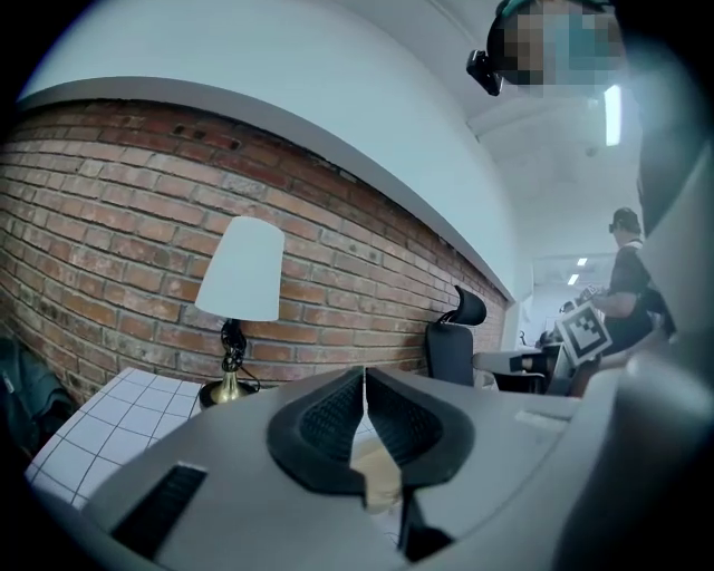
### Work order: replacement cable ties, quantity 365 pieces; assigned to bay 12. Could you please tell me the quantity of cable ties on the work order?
The work order lists 365 pieces.

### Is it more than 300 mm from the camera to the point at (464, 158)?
yes

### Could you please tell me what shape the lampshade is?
The lampshade is a tapered cylinder, narrower at the top than at the bottom.

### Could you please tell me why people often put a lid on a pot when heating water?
A lid keeps the heat in, so the water boils sooner.

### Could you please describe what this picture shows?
A wide-angle view from a gripper shows a white-shaded lamp on a white surface with a grid pattern beside a brick wall, with an office chair and people in the background.

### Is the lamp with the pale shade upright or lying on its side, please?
Upright

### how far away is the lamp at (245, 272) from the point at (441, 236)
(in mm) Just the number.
919

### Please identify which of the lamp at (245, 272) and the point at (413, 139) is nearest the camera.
lamp at (245, 272)

